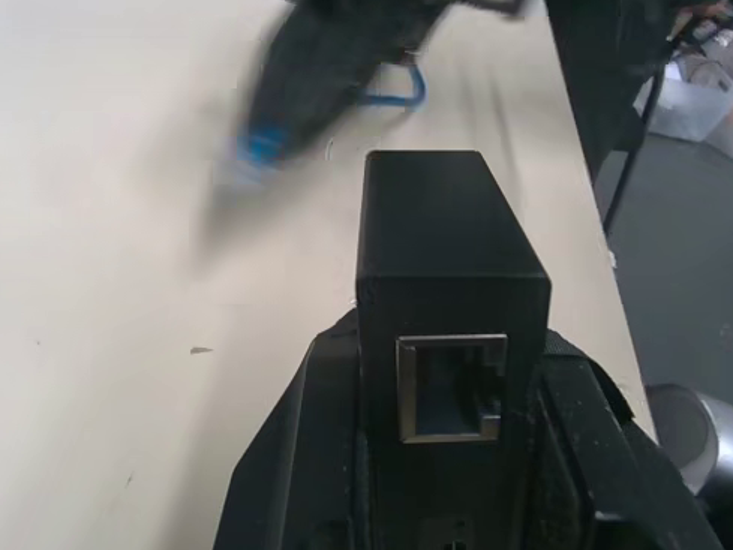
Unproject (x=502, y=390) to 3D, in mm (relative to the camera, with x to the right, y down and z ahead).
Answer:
(16, 13, 68)

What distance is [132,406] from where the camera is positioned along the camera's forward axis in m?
0.170

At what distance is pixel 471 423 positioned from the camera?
6.9 cm

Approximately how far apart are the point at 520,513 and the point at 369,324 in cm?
3.1

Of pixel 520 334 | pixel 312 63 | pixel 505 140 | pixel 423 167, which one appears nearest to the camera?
pixel 520 334

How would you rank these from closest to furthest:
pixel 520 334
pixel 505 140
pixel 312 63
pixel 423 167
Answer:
pixel 520 334 → pixel 423 167 → pixel 312 63 → pixel 505 140

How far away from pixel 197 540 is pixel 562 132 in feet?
1.028

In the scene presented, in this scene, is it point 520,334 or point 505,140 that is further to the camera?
point 505,140

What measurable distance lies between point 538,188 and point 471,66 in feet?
0.407

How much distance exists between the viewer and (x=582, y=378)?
7.3 centimetres

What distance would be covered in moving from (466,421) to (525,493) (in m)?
0.013

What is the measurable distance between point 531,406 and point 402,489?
0.061 feet

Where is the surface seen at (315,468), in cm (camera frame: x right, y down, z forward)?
(-0.5, 2.0, 6.1)

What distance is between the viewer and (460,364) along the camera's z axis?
67mm

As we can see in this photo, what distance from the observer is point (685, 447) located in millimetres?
372

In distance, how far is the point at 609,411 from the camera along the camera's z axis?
6.7cm

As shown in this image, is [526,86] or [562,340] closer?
[562,340]

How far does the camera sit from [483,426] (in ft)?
0.225

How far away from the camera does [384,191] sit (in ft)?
0.285

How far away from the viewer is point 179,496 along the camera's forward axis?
0.512ft

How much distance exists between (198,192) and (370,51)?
0.303 feet

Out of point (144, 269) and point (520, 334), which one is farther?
point (144, 269)

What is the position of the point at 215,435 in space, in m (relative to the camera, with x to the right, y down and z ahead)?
(-0.043, 0.046, 0.170)
